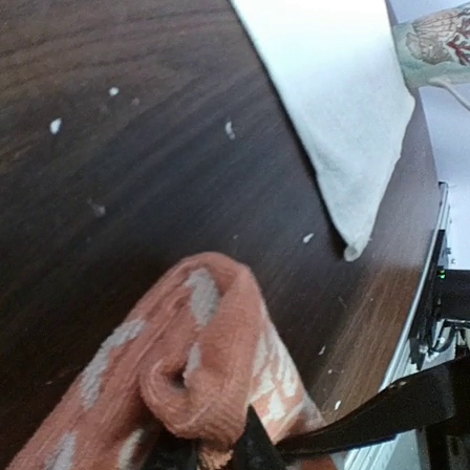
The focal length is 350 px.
> Getting the printed mug at (468,42) to the towel at (197,351) means moving it which way on screen, right or left?
Left
> To put the printed mug at (468,42) at the towel at (197,351), which way in the frame must it move? Answer with up or down.
Down
> In camera depth, does carrying the towel at (197,351) to the printed mug at (468,42) take it farther from the lens or closer to the lens?
Farther
